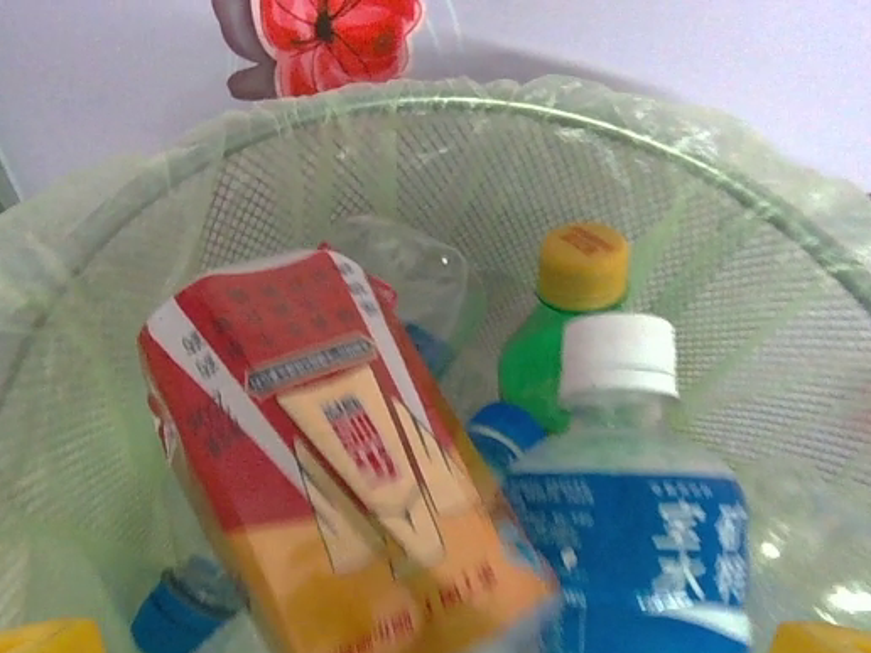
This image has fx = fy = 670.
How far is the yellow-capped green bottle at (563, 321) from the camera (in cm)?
24.1
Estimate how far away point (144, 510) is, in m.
0.214
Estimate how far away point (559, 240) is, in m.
0.226
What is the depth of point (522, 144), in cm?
22.3
